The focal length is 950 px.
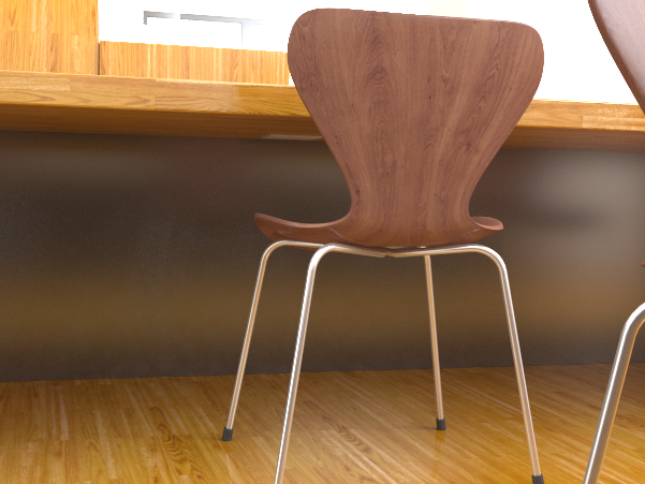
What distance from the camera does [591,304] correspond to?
8.23ft

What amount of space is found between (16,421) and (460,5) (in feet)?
5.63

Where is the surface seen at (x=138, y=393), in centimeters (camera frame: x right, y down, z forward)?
(-39, 32, 202)

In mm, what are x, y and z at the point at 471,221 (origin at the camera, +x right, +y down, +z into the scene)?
(222, -30, 1423)

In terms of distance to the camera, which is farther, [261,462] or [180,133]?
[180,133]

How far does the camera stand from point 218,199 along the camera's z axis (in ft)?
7.26

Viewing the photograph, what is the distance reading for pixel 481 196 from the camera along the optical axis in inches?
94.5

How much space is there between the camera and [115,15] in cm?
672

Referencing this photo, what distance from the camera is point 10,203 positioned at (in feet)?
6.82

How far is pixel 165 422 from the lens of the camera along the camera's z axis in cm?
178

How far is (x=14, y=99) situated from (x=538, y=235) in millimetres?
1479

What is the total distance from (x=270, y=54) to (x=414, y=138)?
1174 mm

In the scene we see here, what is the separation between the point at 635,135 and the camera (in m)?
1.80

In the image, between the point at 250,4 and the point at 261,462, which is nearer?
the point at 261,462

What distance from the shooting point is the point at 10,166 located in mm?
2074

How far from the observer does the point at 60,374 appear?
2.13 meters

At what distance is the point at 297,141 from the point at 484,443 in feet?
2.92

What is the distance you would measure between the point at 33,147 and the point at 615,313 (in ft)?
5.03

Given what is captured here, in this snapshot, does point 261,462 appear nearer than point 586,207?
Yes

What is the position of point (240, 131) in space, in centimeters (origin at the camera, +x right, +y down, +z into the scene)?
(-17, -23, 193)

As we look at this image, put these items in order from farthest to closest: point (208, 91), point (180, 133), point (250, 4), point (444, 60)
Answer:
point (250, 4)
point (180, 133)
point (208, 91)
point (444, 60)

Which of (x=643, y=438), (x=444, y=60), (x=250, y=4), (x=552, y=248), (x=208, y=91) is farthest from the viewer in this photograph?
(x=250, y=4)

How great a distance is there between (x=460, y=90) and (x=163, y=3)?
19.0 feet
